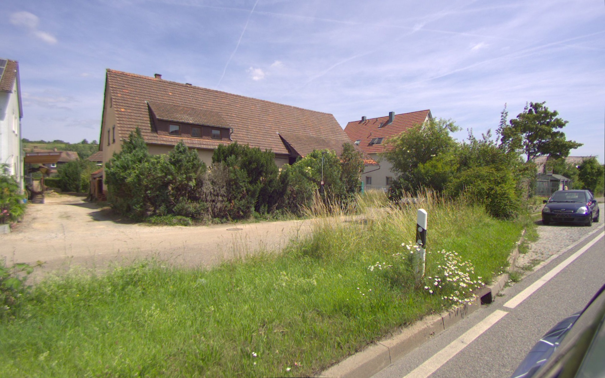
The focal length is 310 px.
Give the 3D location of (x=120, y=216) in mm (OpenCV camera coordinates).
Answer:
(-9688, 1635, 17019)

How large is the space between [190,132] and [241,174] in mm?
9723

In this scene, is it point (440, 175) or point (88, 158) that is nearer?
point (440, 175)

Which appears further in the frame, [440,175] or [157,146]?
[157,146]

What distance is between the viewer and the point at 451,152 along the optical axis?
15738 millimetres

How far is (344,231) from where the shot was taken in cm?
730

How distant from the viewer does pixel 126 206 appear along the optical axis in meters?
16.7

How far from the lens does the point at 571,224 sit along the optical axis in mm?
13602

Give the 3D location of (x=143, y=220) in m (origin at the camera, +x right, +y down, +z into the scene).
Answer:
(-7.62, 1.66, 15.34)

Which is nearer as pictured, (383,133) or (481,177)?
(481,177)

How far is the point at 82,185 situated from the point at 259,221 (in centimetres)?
3942

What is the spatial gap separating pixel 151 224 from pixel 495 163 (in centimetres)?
1536

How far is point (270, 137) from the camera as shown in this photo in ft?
96.7

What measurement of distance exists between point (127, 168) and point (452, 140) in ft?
55.8

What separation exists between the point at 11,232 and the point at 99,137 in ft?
59.7

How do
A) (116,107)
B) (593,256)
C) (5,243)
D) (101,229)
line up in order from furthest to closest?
1. (116,107)
2. (101,229)
3. (5,243)
4. (593,256)

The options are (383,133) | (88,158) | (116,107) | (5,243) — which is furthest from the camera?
(88,158)

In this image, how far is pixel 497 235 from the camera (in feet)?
26.3

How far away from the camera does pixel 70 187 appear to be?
45544 millimetres

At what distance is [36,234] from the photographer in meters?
12.3

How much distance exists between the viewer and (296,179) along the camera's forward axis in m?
19.2

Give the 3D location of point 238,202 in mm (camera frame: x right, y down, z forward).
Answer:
(-3224, 870, 16860)

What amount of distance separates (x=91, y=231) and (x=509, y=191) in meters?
16.7
